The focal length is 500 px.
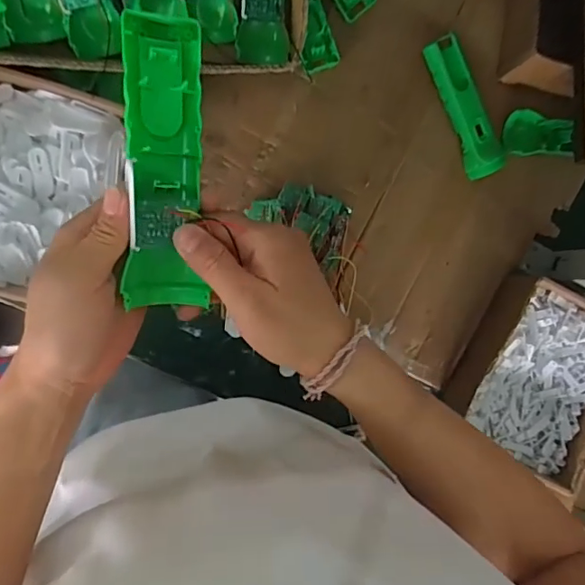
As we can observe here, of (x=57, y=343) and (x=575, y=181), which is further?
(x=575, y=181)

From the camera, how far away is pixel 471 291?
0.621 meters

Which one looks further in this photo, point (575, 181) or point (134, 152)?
point (575, 181)

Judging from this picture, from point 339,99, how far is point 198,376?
365 millimetres

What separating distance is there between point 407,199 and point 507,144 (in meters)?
0.140

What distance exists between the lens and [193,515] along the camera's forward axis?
25.0 centimetres

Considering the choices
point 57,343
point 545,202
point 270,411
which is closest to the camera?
point 57,343

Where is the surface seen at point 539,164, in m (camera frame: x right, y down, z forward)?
(0.294, -0.152, 0.599)

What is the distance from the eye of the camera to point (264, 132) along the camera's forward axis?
1.885 feet

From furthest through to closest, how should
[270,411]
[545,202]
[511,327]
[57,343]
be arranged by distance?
[545,202]
[511,327]
[270,411]
[57,343]

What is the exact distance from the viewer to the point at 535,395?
0.632 meters

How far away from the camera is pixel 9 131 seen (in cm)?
50.7

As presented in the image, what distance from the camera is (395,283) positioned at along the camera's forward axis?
0.608 metres

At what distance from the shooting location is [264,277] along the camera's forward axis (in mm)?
277

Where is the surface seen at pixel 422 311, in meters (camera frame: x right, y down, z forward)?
(0.158, 0.024, 0.615)

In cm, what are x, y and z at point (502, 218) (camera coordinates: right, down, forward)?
(25.8, -9.1, 61.7)

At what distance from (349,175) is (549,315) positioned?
28.4cm

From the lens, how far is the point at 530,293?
0.570 meters

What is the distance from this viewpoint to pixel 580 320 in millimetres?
593

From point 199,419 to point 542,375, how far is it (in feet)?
1.465

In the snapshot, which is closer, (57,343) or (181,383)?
(57,343)

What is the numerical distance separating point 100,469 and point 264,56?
0.401 meters

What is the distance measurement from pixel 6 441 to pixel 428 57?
1.835ft
